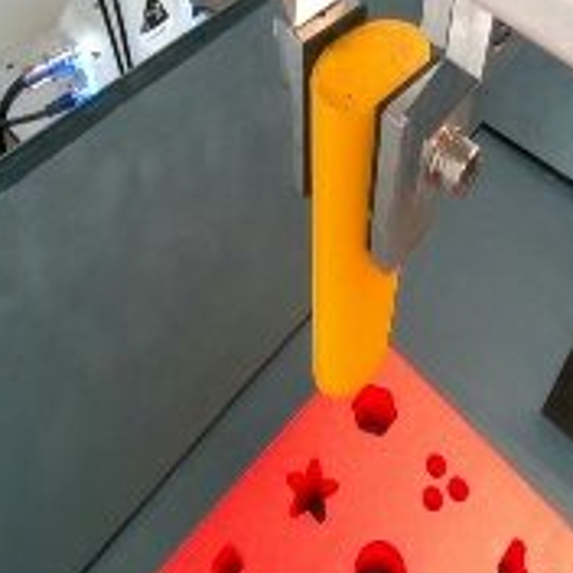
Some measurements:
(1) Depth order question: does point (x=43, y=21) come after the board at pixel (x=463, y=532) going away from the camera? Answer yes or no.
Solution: yes
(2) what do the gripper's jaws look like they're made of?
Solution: they look like they're made of metal.
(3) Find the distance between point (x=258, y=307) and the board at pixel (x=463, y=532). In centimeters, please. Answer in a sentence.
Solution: Between point (x=258, y=307) and the board at pixel (x=463, y=532), the distance is 23.0 centimetres.
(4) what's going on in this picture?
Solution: a gripper is holding a yellow-orange rod upright near a red board with differently shaped holes, with dark grey panels around it.
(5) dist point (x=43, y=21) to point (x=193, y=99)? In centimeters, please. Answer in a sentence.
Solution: In the real scene, point (x=43, y=21) and point (x=193, y=99) are separated by 48.1 centimetres, point to point.
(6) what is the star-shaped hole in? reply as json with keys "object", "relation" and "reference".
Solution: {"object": "star-shaped hole", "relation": "in", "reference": "red board"}
